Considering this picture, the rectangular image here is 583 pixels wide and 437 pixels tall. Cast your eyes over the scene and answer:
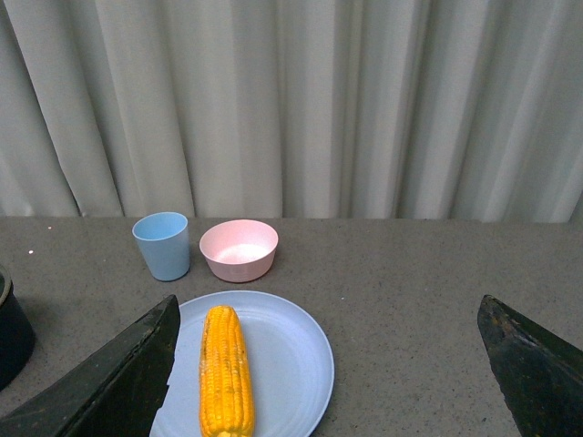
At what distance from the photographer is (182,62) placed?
581 mm

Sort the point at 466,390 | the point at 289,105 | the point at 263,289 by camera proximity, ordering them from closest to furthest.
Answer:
the point at 466,390 → the point at 263,289 → the point at 289,105

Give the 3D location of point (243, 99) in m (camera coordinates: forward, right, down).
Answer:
(0.586, -0.078, -0.200)

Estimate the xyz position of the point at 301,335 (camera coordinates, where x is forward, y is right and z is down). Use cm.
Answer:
(43.4, 1.2, 13.5)

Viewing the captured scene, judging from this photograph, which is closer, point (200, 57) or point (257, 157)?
point (200, 57)

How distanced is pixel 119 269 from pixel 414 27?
0.59m

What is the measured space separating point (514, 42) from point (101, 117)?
69.3cm

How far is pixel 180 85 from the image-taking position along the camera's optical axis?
60.3 cm

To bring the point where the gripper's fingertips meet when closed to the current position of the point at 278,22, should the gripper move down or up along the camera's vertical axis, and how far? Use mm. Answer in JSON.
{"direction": "up", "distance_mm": 331}

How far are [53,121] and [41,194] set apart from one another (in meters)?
0.17

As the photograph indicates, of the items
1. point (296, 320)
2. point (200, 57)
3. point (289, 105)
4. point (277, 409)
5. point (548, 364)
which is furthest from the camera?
point (289, 105)

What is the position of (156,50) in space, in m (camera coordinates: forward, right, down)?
(0.555, -0.209, -0.266)

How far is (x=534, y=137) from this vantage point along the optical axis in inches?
24.59

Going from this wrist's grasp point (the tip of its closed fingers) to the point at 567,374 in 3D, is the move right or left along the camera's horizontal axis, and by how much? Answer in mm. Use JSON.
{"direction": "right", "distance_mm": 46}

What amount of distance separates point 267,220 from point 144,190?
237mm

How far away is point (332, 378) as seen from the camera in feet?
1.20

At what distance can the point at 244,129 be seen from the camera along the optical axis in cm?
61.1

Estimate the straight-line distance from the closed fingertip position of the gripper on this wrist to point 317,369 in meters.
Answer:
0.32

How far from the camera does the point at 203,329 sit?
41.7 centimetres

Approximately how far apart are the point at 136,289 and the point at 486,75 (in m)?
0.65

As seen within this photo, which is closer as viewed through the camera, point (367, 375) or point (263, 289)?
point (367, 375)

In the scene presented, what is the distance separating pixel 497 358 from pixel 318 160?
58.3 centimetres

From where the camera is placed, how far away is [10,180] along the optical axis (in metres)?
0.68

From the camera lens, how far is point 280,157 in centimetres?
66.9

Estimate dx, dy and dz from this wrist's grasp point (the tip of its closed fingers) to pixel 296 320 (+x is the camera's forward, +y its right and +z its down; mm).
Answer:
(348, -2, 98)

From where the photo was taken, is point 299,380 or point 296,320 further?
point 296,320

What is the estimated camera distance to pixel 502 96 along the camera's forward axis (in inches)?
23.77
